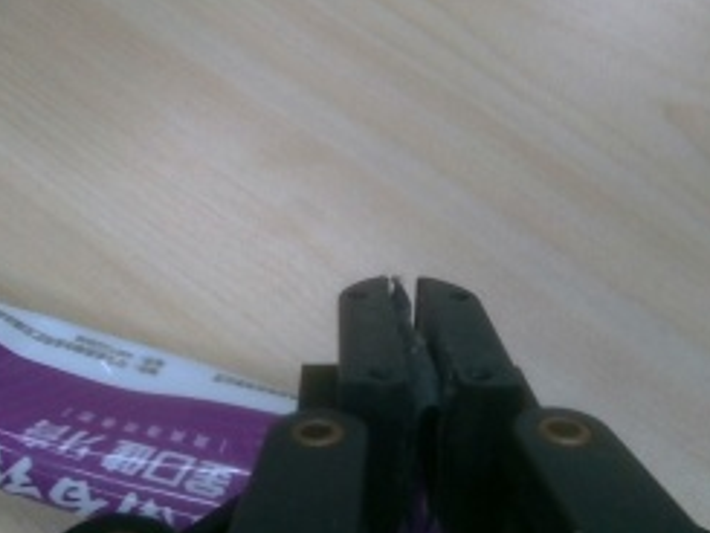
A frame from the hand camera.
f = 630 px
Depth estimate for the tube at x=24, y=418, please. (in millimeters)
About 122 millimeters from the camera.
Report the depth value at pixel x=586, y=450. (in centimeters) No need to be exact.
Close to 7 centimeters.
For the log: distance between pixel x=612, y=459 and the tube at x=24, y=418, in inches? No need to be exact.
Estimated: 4 inches.
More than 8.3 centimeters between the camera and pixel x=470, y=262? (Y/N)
Y.
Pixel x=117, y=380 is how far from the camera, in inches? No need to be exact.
Looks like 5 inches.
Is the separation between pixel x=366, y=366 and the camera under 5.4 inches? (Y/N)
Y.
